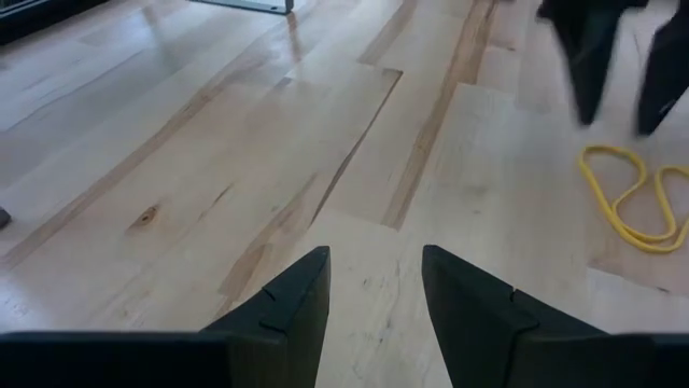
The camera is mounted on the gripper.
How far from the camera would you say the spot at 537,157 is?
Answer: 21.0 centimetres or so.
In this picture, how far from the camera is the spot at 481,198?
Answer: Estimated at 18.8 centimetres.
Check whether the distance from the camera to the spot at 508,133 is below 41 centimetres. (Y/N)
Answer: Y
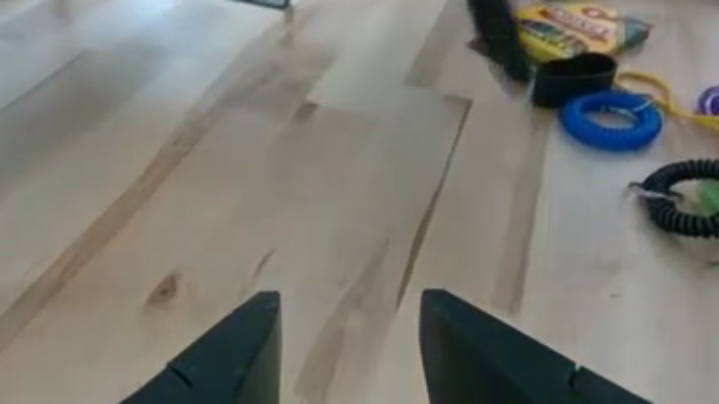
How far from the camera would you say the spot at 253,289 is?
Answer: 23.0 centimetres or so.
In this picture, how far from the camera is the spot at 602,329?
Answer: Estimated at 23.5 centimetres.
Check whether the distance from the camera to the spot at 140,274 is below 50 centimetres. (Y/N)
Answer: Y
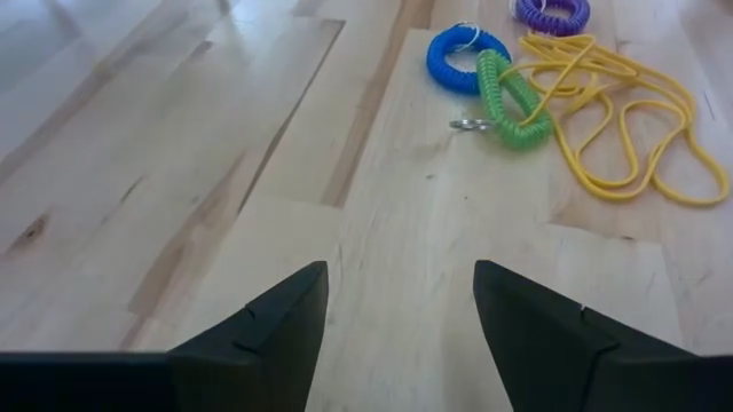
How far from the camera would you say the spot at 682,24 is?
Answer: 24.1 centimetres or so.
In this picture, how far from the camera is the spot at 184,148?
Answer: Estimated at 18.4 centimetres.
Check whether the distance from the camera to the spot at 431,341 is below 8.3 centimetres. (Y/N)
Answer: N
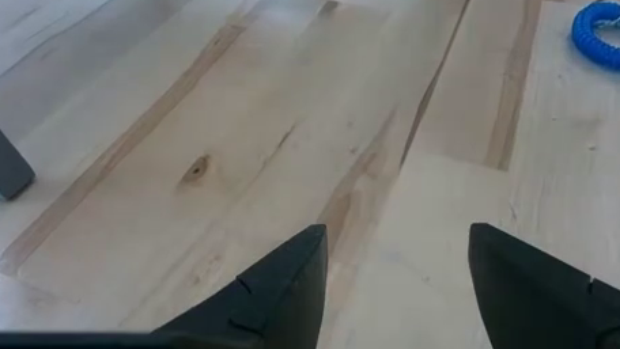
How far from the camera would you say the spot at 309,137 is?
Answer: 20.2 centimetres or so.
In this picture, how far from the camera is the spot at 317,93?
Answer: Estimated at 22.2 centimetres.
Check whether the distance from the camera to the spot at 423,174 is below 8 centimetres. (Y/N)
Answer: N
